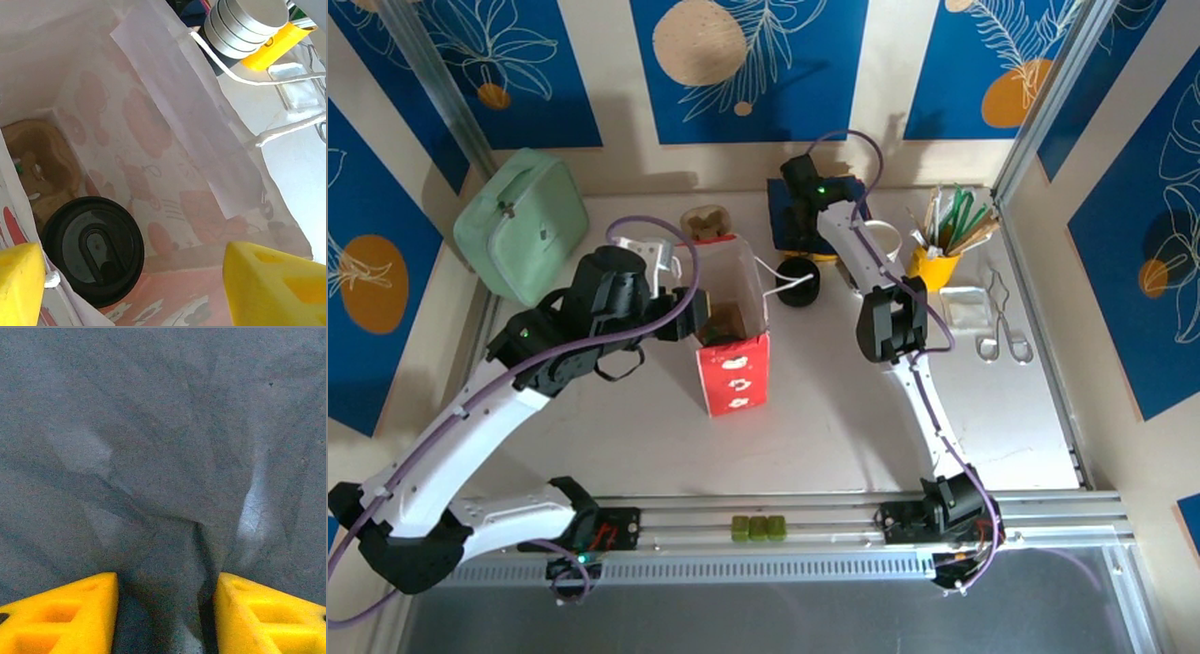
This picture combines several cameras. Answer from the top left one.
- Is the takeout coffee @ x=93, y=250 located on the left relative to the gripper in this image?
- Yes
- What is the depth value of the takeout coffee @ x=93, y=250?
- 27.5 cm
